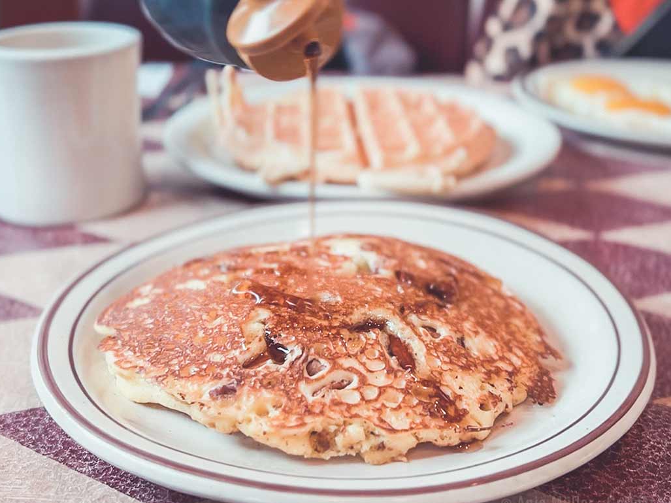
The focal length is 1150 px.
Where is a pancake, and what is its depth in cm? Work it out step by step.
Position in the image: (331, 348)
Endpoints: (96, 326), (557, 354)
Size in pixels = √((557 - 96)² + (354 - 326)²) = 462 px
Physical size ≈ 18.5 cm
Distance from the camera = focal length × physical size / size in pixels = 1150 × 18.5 / 462 = 46.0 cm
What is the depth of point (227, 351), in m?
0.449
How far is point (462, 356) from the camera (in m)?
0.459
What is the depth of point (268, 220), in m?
0.616
